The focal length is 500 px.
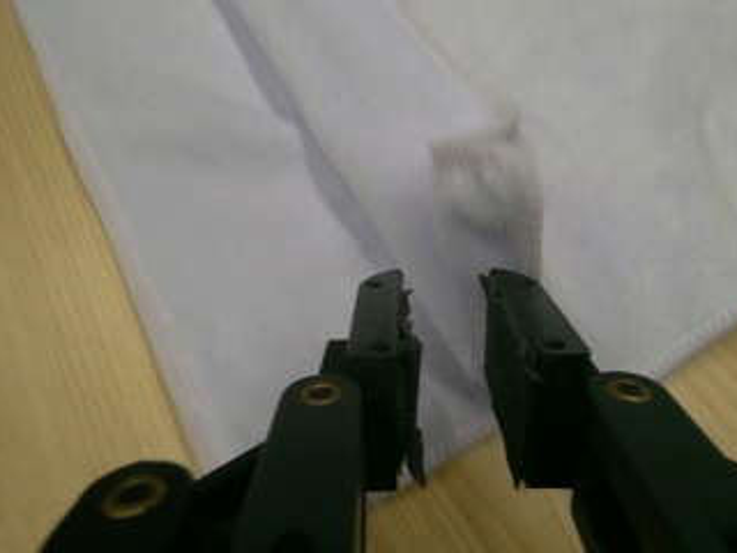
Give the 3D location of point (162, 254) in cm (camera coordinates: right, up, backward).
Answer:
(-6.4, 0.7, -16.2)

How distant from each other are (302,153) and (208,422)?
94 millimetres

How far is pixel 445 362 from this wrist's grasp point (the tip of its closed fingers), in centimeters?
3.2

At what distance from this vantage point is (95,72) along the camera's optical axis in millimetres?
193

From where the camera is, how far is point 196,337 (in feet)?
0.492

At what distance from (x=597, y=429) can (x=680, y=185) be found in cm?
13.8

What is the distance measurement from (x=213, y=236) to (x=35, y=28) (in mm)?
119

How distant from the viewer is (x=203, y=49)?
199 millimetres

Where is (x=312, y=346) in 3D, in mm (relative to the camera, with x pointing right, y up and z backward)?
(-16, -20, -143)

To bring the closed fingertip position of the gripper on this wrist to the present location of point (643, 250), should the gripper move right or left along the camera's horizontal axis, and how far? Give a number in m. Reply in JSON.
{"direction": "right", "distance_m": 0.073}

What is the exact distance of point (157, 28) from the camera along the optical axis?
0.203 meters

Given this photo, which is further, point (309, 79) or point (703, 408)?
point (309, 79)

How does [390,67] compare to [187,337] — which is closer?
[187,337]

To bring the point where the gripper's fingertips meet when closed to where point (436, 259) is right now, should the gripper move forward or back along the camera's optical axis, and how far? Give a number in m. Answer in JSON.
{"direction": "forward", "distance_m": 0.045}

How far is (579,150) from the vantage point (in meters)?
0.175

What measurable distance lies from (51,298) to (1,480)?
0.051 m

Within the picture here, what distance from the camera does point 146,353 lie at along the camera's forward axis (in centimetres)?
15.0

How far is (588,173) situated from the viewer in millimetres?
171

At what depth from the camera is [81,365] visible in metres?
0.148

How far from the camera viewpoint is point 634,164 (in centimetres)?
17.0

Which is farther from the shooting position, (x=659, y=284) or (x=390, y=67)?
(x=390, y=67)

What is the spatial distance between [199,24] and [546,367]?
0.651 feet

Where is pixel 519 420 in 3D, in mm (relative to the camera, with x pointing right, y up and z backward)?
(24, -23, -77)

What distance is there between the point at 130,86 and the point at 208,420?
12.8 centimetres

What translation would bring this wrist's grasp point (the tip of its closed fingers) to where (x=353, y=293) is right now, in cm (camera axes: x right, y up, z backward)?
(-2.1, 0.1, -4.3)
